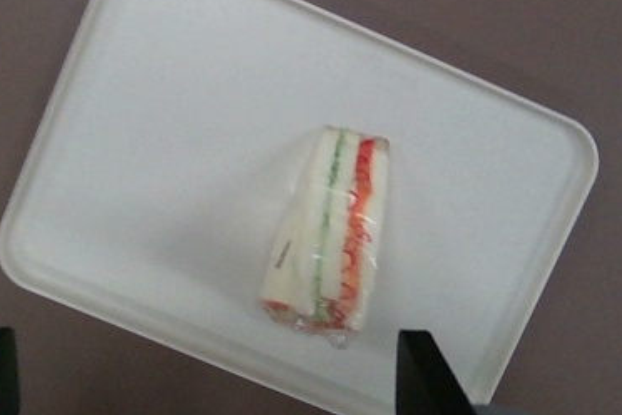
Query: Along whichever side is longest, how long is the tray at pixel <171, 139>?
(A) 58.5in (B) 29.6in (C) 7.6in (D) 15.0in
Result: D
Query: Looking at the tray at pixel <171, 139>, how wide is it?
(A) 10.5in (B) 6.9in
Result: A
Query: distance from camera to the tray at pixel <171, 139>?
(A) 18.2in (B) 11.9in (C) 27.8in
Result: A
